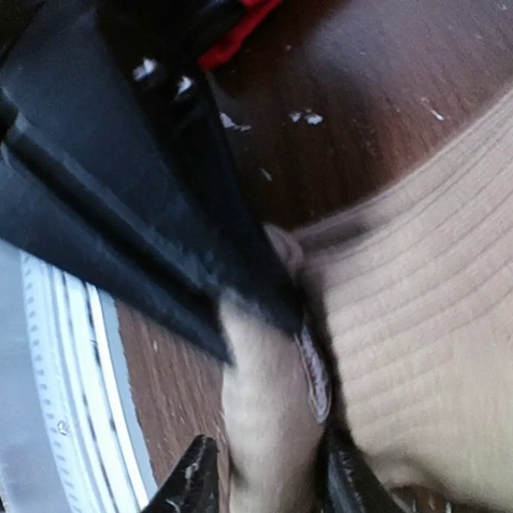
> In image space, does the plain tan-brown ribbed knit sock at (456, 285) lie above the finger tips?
yes
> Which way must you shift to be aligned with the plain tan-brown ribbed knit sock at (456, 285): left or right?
right
